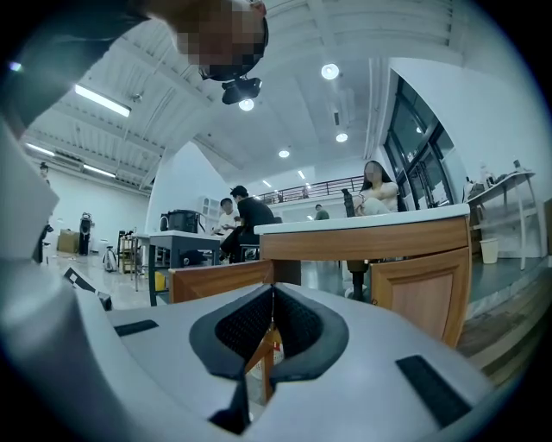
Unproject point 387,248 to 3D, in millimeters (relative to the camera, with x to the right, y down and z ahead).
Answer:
(238, 64, 223)

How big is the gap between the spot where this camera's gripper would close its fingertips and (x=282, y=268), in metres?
0.328

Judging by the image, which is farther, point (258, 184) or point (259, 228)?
point (258, 184)

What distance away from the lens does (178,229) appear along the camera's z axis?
199.9 centimetres

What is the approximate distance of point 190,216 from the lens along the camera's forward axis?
7.138ft

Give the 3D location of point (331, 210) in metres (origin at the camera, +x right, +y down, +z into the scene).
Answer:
(2.665, -0.364, 5.884)

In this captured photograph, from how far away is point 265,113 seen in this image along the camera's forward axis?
13.941 feet

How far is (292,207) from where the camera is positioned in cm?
671.3

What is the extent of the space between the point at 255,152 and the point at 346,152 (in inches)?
182.83

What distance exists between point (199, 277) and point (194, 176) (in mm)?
4130

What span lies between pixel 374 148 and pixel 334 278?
6196mm

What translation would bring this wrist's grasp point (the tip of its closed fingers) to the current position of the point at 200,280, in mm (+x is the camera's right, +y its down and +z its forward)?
(-104, 41, 61)

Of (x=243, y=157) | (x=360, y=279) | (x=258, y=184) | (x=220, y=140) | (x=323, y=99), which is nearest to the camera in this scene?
(x=360, y=279)

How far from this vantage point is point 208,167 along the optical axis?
13.025ft

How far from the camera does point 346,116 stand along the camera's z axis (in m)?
3.828

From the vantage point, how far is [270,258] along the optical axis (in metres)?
0.346

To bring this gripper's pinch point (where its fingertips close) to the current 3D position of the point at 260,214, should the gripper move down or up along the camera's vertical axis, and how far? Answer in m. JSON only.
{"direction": "up", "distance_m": 0.091}

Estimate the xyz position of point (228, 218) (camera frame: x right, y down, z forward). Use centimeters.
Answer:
(-76.7, 1.6, 208.9)

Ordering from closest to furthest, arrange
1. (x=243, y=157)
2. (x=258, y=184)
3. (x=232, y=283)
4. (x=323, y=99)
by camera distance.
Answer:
(x=232, y=283) < (x=323, y=99) < (x=243, y=157) < (x=258, y=184)

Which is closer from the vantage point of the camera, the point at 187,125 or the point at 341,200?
the point at 187,125

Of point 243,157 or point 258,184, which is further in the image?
point 258,184

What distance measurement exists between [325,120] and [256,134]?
3.020 meters

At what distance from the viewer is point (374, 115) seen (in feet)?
10.286

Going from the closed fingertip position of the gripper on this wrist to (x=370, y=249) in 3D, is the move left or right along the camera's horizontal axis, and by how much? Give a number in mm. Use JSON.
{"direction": "right", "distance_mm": 211}

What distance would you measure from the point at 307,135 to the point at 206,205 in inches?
201.87

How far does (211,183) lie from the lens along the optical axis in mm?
4053

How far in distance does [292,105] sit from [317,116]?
1.074m
